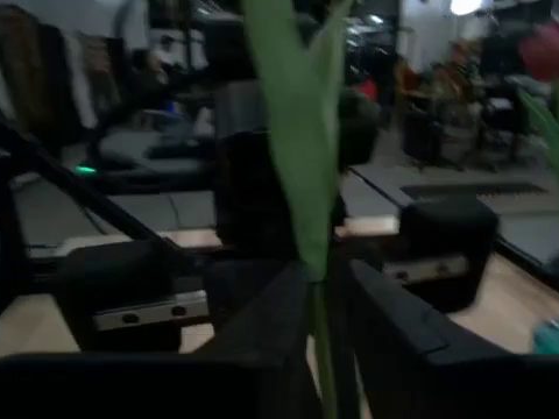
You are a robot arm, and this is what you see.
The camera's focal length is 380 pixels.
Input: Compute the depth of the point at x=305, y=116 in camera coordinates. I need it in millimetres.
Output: 109 mm
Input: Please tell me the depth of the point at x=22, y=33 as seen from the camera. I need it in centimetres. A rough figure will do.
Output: 370 cm
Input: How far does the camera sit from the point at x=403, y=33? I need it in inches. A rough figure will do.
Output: 188 in
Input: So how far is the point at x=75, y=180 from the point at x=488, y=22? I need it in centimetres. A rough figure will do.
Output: 527 cm
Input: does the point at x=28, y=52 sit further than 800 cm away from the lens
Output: No
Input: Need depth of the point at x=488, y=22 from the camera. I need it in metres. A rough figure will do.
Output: 4.39 m
